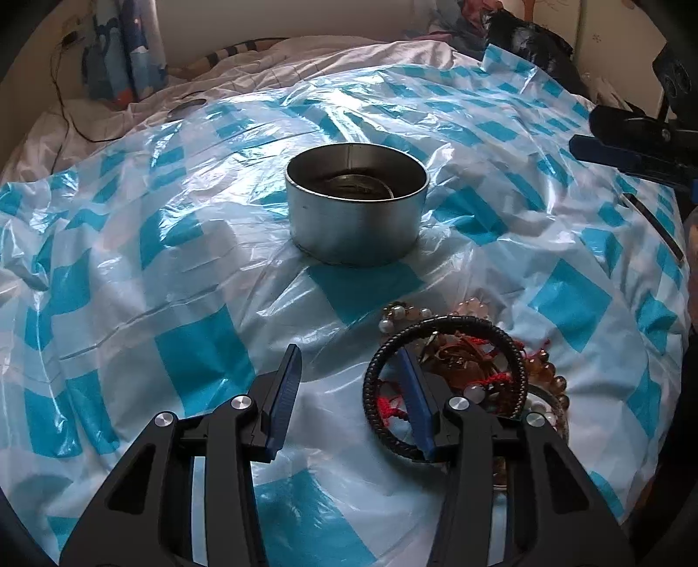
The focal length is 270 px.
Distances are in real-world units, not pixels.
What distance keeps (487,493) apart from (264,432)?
2.47 inches

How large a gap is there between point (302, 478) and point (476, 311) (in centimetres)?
13.0

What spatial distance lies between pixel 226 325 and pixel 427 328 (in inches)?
4.37

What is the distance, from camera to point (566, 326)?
0.14m

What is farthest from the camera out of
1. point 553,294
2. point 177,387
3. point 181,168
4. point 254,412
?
point 181,168

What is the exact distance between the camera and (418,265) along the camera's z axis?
0.17 metres

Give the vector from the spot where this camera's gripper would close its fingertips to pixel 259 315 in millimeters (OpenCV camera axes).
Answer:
(-49, -17, 16)

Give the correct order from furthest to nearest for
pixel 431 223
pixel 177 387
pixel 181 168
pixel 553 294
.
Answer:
pixel 181 168 → pixel 431 223 → pixel 553 294 → pixel 177 387

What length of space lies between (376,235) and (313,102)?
1.109ft

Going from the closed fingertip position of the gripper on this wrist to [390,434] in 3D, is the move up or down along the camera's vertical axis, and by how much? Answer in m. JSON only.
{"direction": "down", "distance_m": 0.030}

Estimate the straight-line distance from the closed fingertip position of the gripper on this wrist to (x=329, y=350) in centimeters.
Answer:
1.3

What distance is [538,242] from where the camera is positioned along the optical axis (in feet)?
0.60

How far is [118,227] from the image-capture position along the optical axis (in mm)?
181

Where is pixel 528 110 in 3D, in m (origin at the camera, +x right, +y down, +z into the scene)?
(0.436, -0.417, 0.433)

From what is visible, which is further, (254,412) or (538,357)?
(538,357)

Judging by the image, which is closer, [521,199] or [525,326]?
[525,326]

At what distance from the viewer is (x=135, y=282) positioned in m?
0.15

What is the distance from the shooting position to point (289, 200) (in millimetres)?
161

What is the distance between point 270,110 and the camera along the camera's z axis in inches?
14.47

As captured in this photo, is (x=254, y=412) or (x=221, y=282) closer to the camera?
(x=254, y=412)

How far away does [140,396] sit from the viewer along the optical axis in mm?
117

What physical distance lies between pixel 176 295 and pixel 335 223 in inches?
4.40

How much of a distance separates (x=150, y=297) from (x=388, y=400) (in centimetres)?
15.9

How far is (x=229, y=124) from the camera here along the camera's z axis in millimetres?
335

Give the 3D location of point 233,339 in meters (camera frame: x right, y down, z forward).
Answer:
(-0.065, 0.032, 0.142)

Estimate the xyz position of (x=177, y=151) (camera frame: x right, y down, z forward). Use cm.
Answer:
(-24.6, -19.1, 29.9)

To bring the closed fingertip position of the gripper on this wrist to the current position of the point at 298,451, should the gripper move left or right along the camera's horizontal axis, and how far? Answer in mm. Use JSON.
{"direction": "left", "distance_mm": 23}
